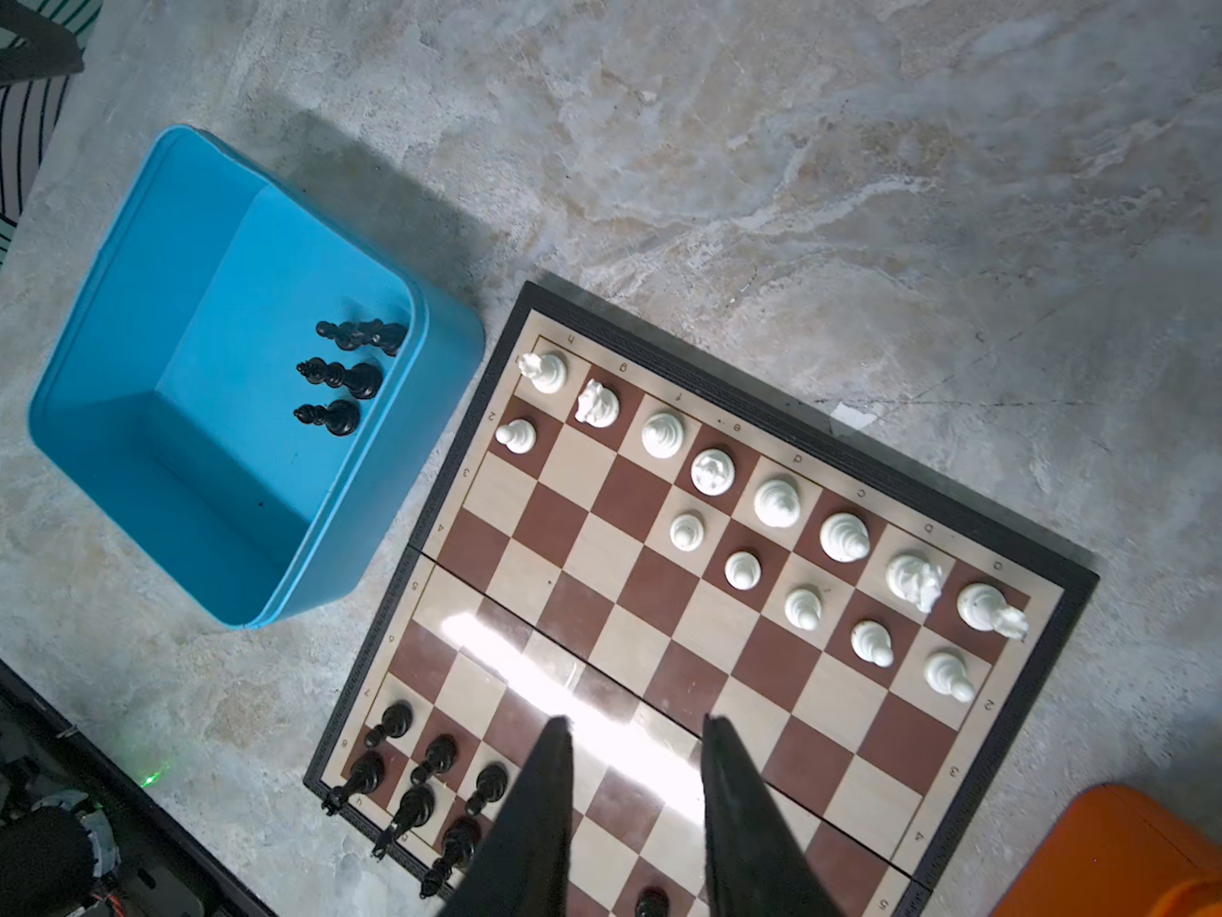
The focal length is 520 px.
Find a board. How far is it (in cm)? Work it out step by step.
Location: (550, 609)
Edge pixels: (409, 544), (963, 829)
Size in pixels = √((963 − 409)² + (829 − 544)²) = 623 px
Actual size ≈ 28.6 cm
Distance = focal length × actual size / size in pixels = 520 × 28.6 / 623 = 23.9 cm
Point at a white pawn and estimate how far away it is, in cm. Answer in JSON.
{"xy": [983, 606], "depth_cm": 21.3}
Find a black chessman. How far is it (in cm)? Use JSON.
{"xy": [336, 418], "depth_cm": 29.0}
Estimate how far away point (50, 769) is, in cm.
32.8
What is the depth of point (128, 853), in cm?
31.4
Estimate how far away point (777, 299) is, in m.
0.257
